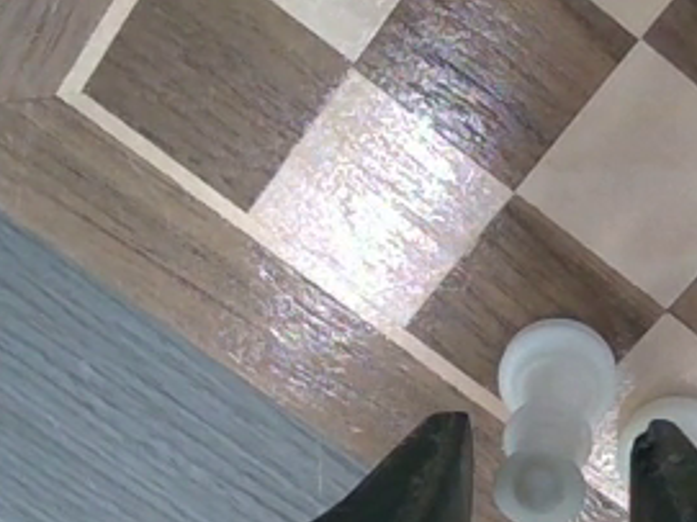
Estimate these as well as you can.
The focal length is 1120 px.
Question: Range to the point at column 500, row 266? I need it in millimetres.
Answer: Estimated at 175 millimetres.

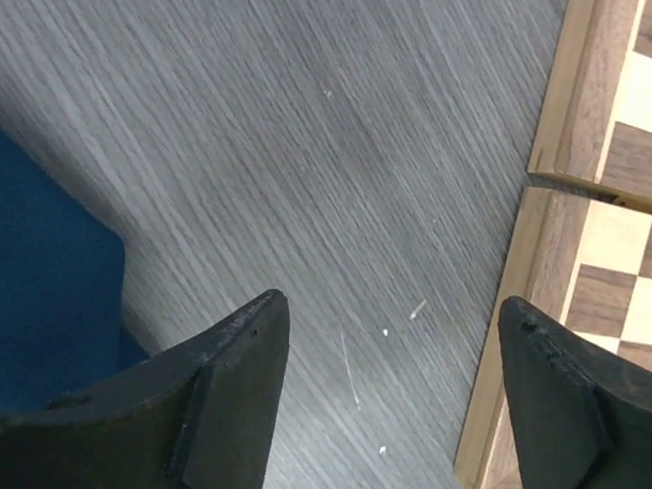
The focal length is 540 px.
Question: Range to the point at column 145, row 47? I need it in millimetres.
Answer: Estimated at 207 millimetres.

